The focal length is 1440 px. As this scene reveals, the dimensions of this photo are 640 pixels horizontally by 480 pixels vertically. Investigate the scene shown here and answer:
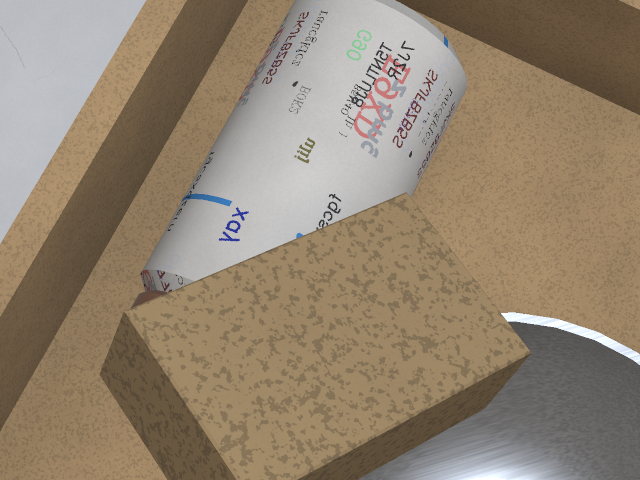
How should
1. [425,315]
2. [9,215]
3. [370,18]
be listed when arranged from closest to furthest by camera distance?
1. [425,315]
2. [370,18]
3. [9,215]

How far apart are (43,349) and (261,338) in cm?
13.6

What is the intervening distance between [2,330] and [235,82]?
0.15 meters

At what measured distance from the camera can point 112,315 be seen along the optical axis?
0.52 metres

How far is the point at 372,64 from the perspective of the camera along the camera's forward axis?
0.47 metres

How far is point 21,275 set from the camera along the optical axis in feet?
1.46

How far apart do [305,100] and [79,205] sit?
0.08 m

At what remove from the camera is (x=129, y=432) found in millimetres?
505

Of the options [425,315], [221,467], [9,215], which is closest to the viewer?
[221,467]

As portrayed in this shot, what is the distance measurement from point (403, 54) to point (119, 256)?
0.13 meters

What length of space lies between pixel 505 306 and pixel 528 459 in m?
0.06

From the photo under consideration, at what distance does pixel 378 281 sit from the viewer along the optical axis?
424 millimetres

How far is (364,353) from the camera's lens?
407 millimetres

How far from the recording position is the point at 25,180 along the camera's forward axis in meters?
0.53

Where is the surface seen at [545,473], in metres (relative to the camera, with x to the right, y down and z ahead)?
(0.079, 0.081, 0.500)

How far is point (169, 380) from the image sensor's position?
1.258ft

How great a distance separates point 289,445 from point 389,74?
147 millimetres

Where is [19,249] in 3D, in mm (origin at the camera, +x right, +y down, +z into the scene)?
(-94, 3, 448)

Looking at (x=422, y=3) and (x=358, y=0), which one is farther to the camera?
(x=422, y=3)

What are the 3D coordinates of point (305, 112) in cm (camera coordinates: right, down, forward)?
(-0.5, -4.2, 46.8)

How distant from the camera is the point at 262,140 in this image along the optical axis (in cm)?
46.8

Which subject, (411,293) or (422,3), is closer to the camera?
(411,293)
